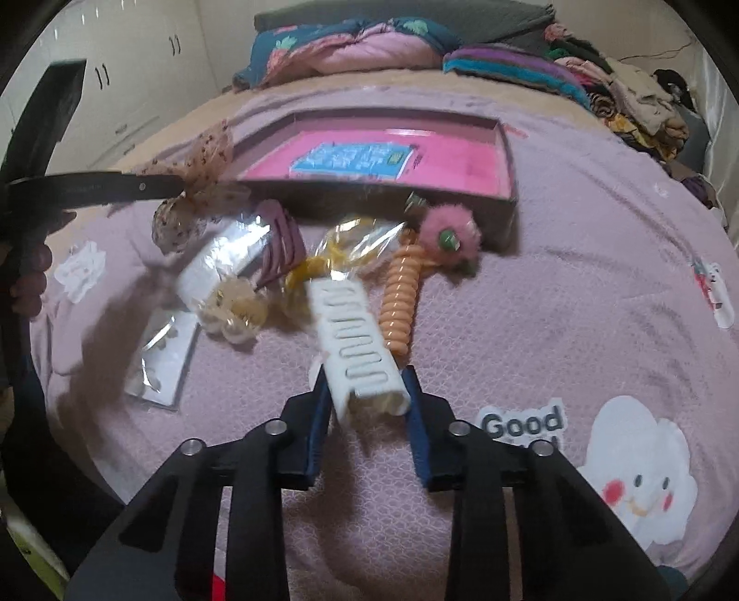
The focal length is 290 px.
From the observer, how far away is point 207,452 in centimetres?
6.5

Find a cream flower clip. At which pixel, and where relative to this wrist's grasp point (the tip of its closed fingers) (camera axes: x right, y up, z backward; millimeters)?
(236,310), offset (-74, 33, -17)

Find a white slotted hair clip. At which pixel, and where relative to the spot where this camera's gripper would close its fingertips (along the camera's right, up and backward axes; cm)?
(351, 324), offset (-0.8, 2.8, 0.8)

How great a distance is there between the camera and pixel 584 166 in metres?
0.254

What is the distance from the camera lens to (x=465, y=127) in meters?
0.299

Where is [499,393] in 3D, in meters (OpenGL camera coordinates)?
(0.064, -0.043, -0.121)

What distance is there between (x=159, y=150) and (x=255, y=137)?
0.593 metres

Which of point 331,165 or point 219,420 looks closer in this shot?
point 219,420

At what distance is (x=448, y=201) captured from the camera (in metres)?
0.164

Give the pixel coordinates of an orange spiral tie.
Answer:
[402,296]

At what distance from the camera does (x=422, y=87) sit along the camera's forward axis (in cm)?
59.0

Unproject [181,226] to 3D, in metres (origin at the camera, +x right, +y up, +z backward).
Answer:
(-0.143, 0.060, -0.178)

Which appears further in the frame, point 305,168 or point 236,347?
point 305,168

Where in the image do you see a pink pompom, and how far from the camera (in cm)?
(448,236), 15.2 cm

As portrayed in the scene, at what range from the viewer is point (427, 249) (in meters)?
0.161

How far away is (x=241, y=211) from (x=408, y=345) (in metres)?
0.163

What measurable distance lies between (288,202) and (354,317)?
133mm

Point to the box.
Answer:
(506, 153)

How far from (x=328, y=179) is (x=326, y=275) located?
72 mm

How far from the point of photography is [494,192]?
0.221 meters

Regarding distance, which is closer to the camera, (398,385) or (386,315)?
(398,385)

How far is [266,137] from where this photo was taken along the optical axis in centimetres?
32.2
